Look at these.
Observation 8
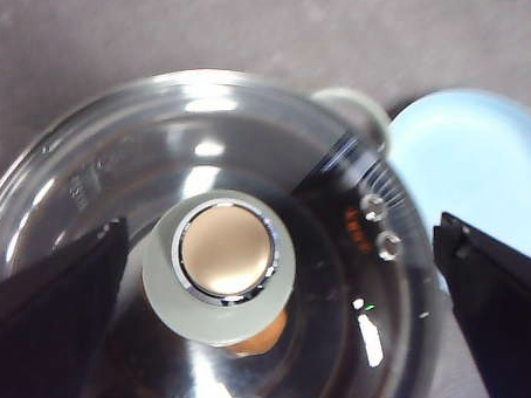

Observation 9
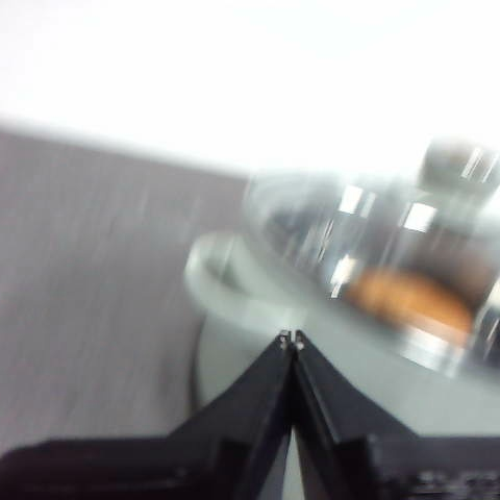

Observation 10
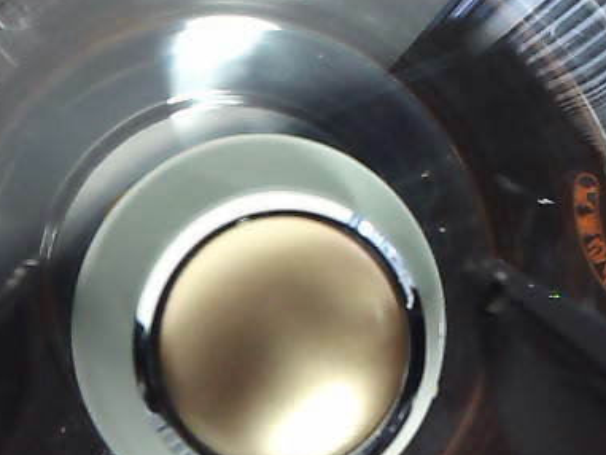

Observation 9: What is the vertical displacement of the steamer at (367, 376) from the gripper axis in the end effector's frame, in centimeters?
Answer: 5.0 down
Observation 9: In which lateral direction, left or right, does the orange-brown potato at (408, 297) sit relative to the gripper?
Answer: right
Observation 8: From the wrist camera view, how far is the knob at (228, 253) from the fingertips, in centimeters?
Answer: 10.3
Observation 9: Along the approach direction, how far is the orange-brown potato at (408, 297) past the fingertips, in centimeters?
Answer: 19.1
